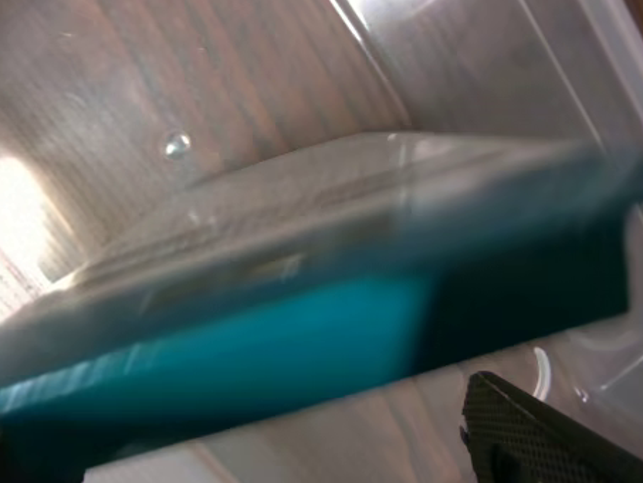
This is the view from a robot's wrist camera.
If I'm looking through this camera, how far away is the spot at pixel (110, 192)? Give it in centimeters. I'd estimate 17.7 cm.
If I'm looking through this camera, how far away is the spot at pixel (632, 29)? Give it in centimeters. I'd estimate 19.6 cm.
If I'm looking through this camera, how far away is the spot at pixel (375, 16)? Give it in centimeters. I'd estimate 17.8 cm.
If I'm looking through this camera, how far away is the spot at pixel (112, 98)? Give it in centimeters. I'd estimate 16.9 cm.
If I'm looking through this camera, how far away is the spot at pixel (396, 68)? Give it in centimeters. I'd estimate 18.4 cm.
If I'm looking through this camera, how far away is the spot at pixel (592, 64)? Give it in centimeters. I'd estimate 19.7 cm.
